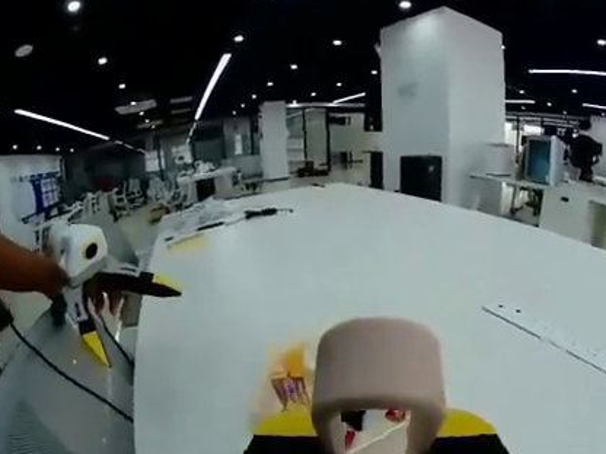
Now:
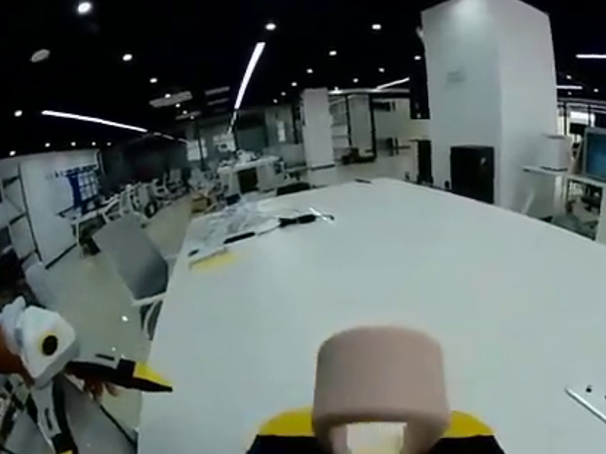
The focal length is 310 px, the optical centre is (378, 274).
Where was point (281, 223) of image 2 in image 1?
[247, 215]
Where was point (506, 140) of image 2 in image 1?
[453, 149]
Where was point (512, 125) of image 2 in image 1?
[460, 136]
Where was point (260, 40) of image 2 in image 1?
[226, 51]
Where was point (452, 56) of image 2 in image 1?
[407, 71]
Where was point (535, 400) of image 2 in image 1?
[458, 313]
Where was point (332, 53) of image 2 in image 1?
[294, 66]
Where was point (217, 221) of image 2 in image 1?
[188, 215]
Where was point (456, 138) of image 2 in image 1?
[406, 149]
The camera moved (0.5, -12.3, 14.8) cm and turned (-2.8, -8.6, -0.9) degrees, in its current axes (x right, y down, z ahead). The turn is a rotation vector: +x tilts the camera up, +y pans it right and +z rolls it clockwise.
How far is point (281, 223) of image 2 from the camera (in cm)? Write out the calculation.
In image 1: (247, 215)
Lens distortion: too large to triangulate
Depth ≈ 111.6 cm
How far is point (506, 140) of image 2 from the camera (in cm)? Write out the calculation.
In image 1: (453, 149)
Lens distortion: too large to triangulate
Depth ≈ 245.7 cm
